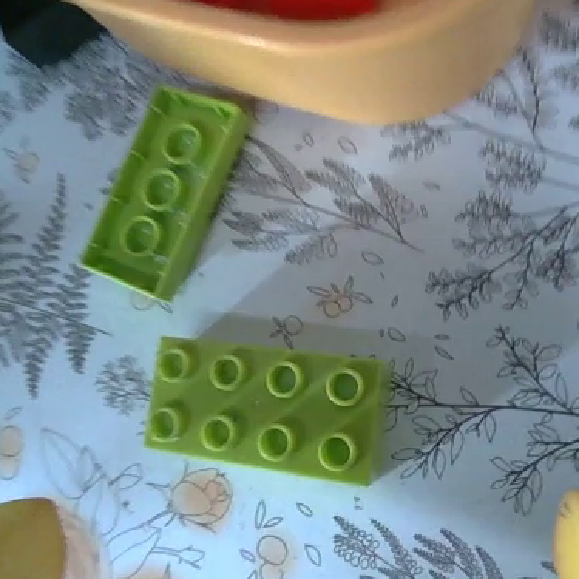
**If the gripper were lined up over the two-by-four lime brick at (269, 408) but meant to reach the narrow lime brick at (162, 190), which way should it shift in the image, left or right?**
left

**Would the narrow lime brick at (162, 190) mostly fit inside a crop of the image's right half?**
no

